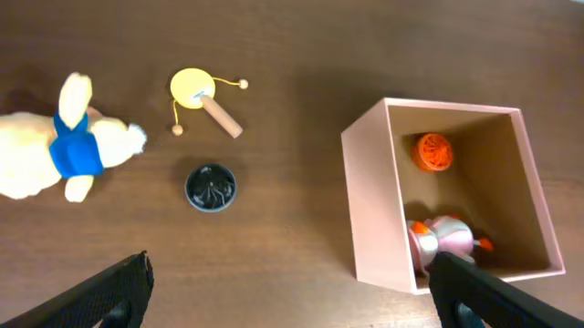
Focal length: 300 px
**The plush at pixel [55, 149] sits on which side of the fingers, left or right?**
left

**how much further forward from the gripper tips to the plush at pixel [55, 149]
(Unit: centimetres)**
15.9 cm

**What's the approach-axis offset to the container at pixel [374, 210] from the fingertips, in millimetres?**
191 mm

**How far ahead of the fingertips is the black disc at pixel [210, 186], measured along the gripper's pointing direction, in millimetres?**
195 mm

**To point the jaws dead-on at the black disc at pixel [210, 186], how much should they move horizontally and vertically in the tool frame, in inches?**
left: 3.4 in, down: 3.3 in

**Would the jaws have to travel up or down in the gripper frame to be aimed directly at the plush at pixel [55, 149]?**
down

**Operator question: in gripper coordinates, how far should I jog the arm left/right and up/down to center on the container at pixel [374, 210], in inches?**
right: 3.4 in, down: 4.3 in

